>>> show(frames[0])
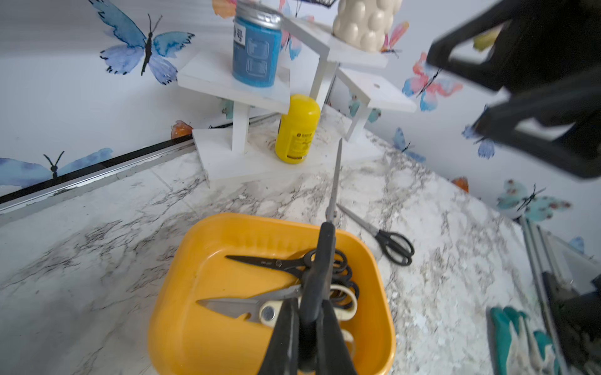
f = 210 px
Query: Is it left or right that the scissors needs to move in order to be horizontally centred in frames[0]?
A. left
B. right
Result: A.
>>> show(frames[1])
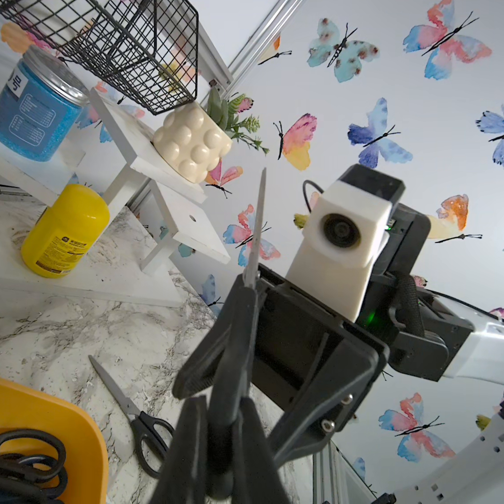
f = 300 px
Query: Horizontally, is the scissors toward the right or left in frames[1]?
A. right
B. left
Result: B.
